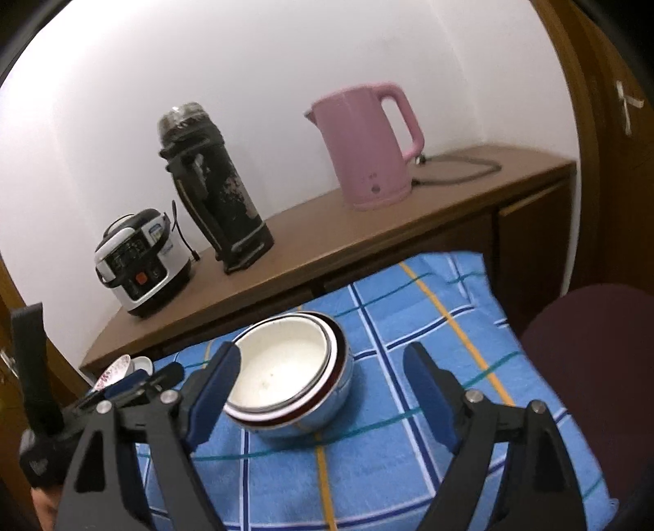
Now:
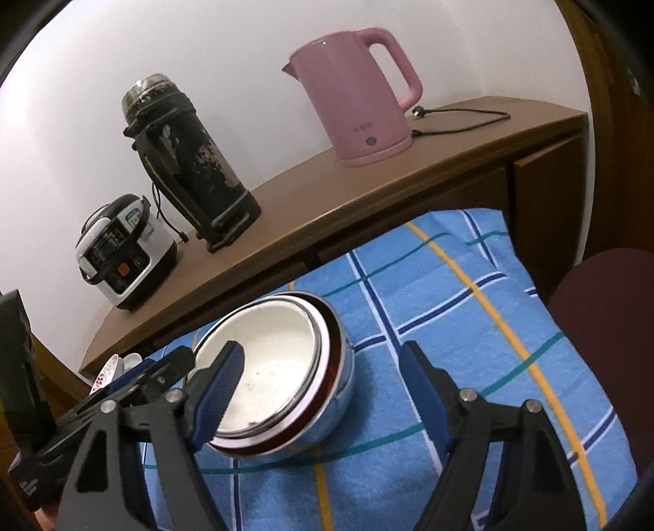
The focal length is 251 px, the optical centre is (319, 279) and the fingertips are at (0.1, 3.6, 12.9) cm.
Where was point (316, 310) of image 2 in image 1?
[328, 325]
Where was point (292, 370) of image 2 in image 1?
[305, 369]
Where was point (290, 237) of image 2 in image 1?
[302, 269]
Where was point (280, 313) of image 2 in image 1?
[297, 326]
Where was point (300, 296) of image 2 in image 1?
[314, 314]
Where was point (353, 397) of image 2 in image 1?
[349, 394]
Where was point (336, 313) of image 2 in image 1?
[342, 329]
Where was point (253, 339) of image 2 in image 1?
[271, 345]
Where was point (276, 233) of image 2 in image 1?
[288, 264]
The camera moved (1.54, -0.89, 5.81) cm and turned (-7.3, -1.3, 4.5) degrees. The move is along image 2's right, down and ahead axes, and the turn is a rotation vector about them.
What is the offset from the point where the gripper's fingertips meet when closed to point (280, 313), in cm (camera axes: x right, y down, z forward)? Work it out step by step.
In image 1: (297, 326)
Lens distortion: small
Without the rotation = (297, 326) rotated by (7.3, 1.3, -4.5) degrees = (305, 295)
Disparity in x = 305 - 280 = 25 px
Pixels from centre = 305 - 319 = -14 px
Depth = (focal length × move right - pixels from centre × move ahead) / disparity = (251 × 1.54 - (-14) × 5.81) / 25 = (386.54 - (-81.34)) / 25 = 467.88 / 25 = 18.7 cm
Right of the camera = (x - centre x) × depth / focal length = (280 - 319) × 18.7 / 251 = -2.9 cm
Down from the camera = (y - centre y) × depth / focal length = (313 - 279) × 18.7 / 251 = 2.5 cm
From the fingertips = (right, down, depth) - fingertips = (-2.9, 2.5, 18.7) - (0.1, 3.6, 12.9) = (-3.0, -1.1, 5.8) cm
If I closed now, would that point be between the fingertips? no
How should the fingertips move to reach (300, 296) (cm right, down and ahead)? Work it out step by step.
In image 1: (314, 314)
Lens distortion: small
Without the rotation = (314, 314) rotated by (7.3, 1.3, -4.5) degrees = (321, 282)
Disparity in x = 321 - 300 = 21 px
Pixels from centre = 321 - 319 = 2 px
Depth = (focal length × move right - pixels from centre × move ahead) / disparity = (251 × 1.54 - 2 × 5.81) / 21 = (386.54 - 11.62) / 21 = 374.92 / 21 = 17.9 cm
Right of the camera = (x - centre x) × depth / focal length = (300 - 319) × 17.9 / 251 = -1.4 cm
Down from the camera = (y - centre y) × depth / focal length = (296 - 279) × 17.9 / 251 = 1.2 cm
From the fingertips = (right, down, depth) - fingertips = (-1.4, 1.2, 17.9) - (0.1, 3.6, 12.9) = (-1.5, -2.4, 5.0) cm
If I closed now, would that point be between the fingertips? no
